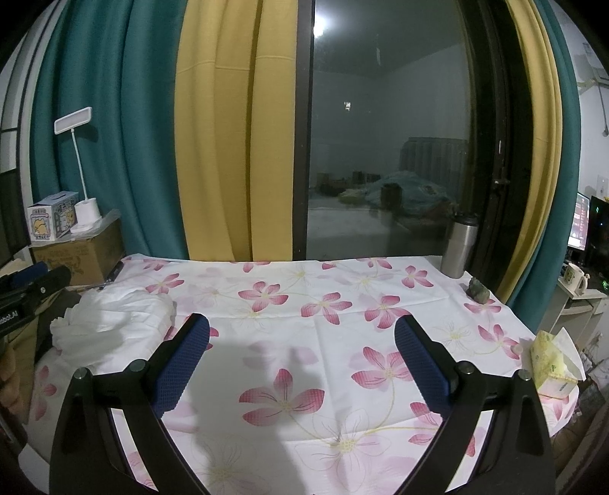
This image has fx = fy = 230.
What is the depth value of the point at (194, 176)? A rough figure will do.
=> 45 cm
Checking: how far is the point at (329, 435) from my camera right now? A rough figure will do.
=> 20 cm
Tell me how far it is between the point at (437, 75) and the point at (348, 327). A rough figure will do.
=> 106 cm
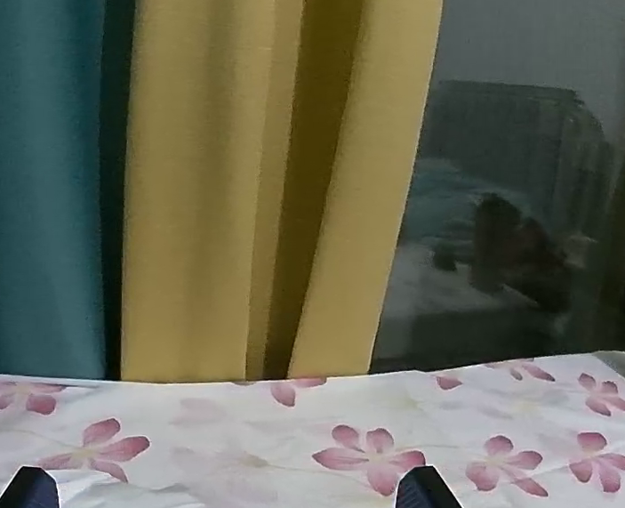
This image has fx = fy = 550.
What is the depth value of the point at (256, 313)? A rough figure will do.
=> 57 cm
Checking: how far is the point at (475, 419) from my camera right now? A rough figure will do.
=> 54 cm
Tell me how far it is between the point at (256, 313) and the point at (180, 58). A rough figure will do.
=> 27 cm
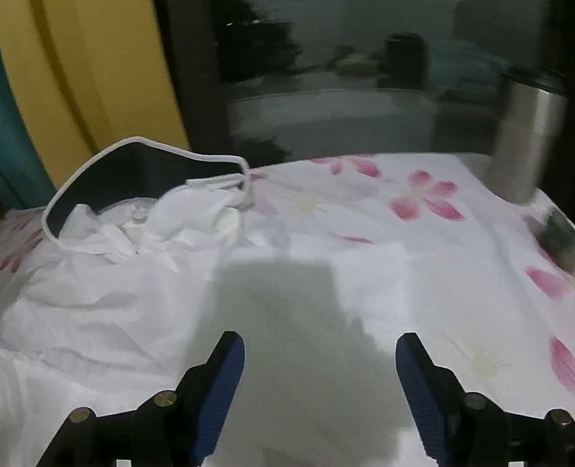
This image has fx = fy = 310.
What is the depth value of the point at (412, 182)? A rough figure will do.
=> 36 cm
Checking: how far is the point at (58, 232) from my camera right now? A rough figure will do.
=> 33 cm
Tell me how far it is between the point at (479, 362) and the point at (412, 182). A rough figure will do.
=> 24 cm
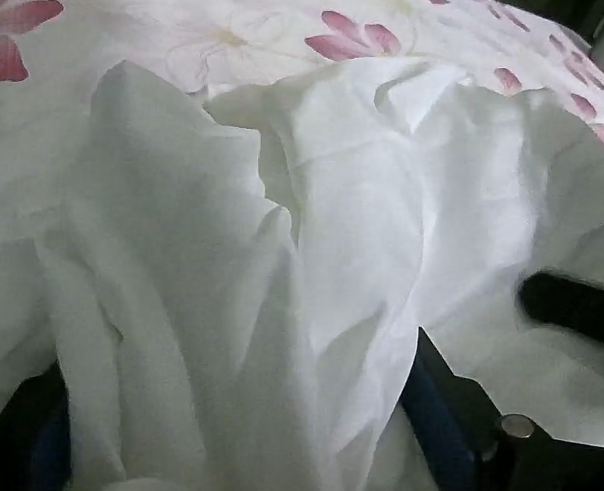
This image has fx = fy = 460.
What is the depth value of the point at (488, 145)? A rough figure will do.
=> 15 cm
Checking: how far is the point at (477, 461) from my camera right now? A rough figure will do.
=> 7 cm
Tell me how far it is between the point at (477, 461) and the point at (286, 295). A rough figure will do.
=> 5 cm
